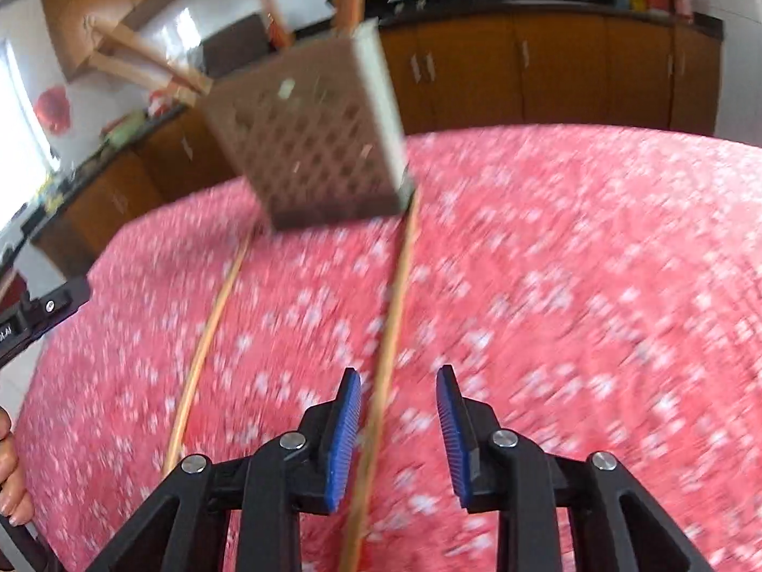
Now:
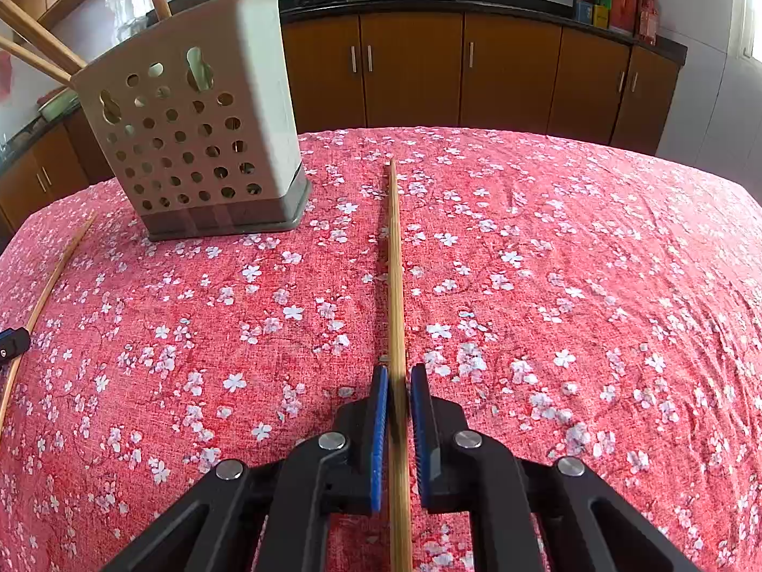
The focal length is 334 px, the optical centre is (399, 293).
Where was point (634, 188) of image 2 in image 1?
[682, 165]
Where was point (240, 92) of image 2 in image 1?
[361, 107]
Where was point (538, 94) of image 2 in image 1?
[594, 84]
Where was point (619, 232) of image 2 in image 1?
[670, 202]
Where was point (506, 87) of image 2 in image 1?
[563, 80]
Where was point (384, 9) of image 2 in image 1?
[436, 17]
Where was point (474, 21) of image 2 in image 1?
[522, 19]
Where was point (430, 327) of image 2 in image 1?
[526, 277]
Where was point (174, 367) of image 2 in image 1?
[320, 321]
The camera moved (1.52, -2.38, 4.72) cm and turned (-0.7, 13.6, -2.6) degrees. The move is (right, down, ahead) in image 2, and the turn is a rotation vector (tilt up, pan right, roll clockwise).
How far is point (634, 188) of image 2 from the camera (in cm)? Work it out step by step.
In image 1: (682, 165)
Lens distortion: too large to triangulate
Estimated depth ≈ 23.4 cm
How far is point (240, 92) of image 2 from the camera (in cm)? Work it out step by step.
In image 1: (361, 107)
Lens distortion: too large to triangulate
Estimated depth ≈ 12.3 cm
